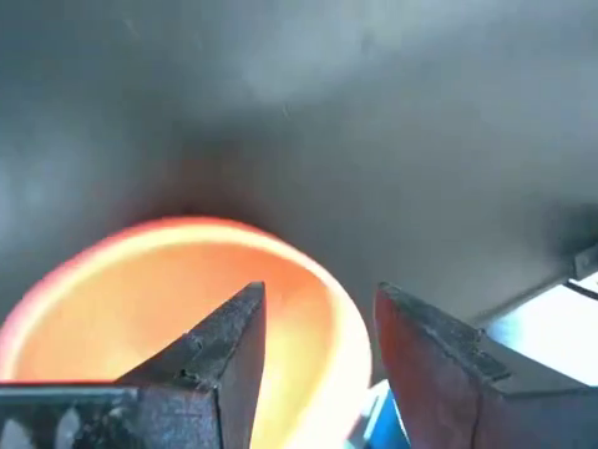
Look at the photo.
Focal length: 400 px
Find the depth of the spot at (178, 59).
7.6 in

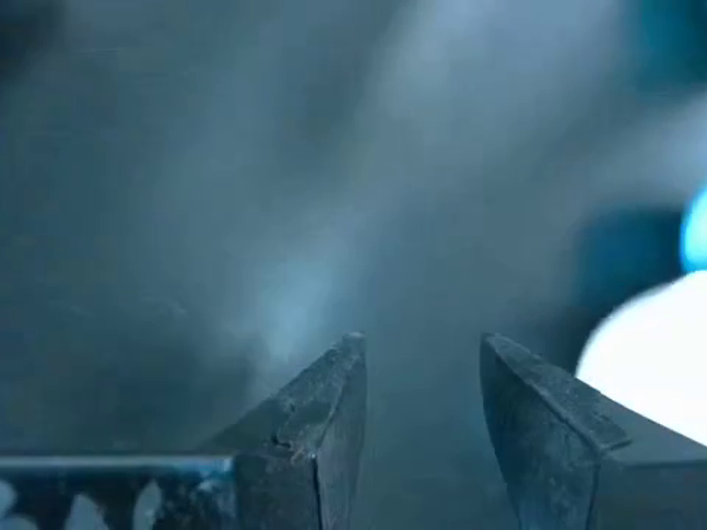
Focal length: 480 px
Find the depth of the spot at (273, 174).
9.9 in

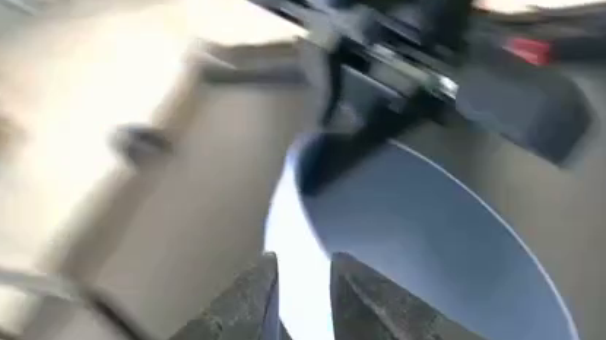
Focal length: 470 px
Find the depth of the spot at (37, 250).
70.4 in

